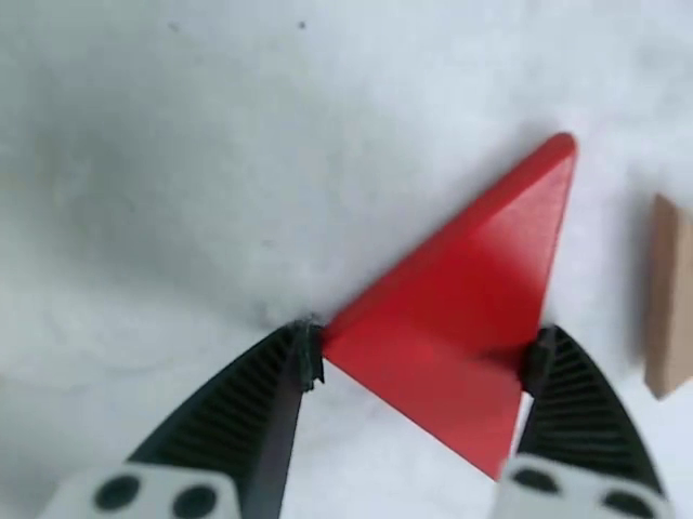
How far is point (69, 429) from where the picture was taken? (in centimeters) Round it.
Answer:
Roughly 16cm from the viewpoint.
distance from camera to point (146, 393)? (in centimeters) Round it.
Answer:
The camera is 15cm from point (146, 393).
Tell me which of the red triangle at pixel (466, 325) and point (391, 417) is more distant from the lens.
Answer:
I think point (391, 417).
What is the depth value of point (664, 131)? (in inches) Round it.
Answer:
4in.
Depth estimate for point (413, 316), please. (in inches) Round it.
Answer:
The depth is 5in.
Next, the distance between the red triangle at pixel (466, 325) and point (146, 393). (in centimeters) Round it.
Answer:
Close to 10cm.
